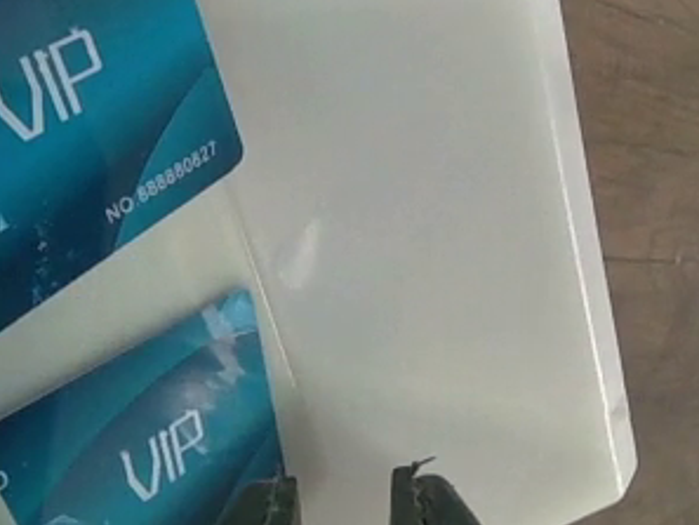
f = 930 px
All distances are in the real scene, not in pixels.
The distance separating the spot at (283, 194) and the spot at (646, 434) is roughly 286mm.
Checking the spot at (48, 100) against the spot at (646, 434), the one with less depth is the spot at (48, 100).
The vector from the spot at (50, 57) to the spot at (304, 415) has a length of 111mm.
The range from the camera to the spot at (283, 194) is 186mm.
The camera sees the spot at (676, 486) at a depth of 457mm.
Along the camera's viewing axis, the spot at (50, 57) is 137mm out.
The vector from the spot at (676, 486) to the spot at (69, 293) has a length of 372mm.
